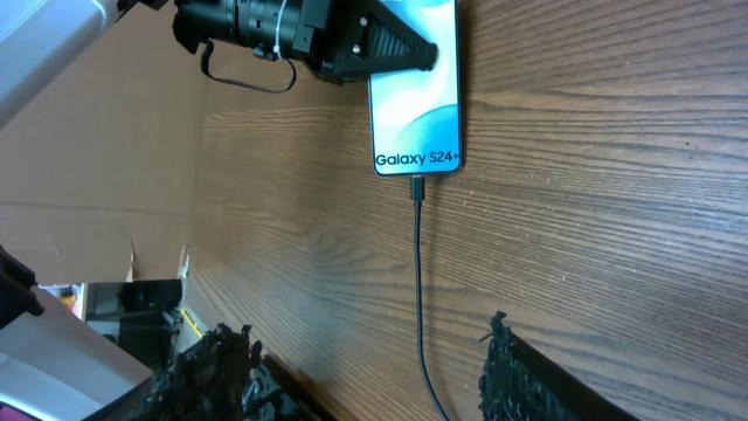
[INFO] gripper lateral delta to the phone at pixel (414, 95): 35 millimetres right
[INFO] forward gap from the jaw tips along the tool axis to the phone at pixel (414, 95): 257 millimetres
